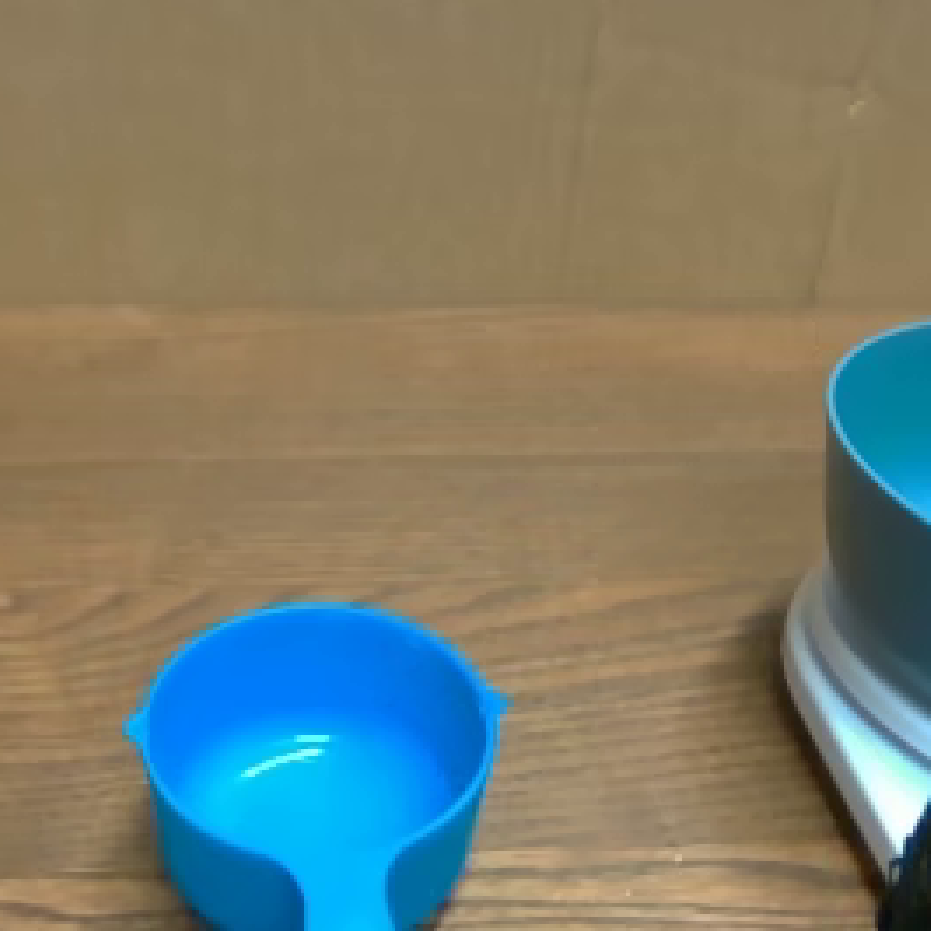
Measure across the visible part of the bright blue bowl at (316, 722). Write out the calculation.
Actual span ≈ 7.3 cm
Edge pixels: (155, 803), (464, 863)
Span in pixels = √((464 − 155)² + (863 − 803)²) = 315 px
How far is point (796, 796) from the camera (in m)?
0.324
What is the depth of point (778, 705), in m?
0.357
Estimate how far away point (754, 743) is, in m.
0.342
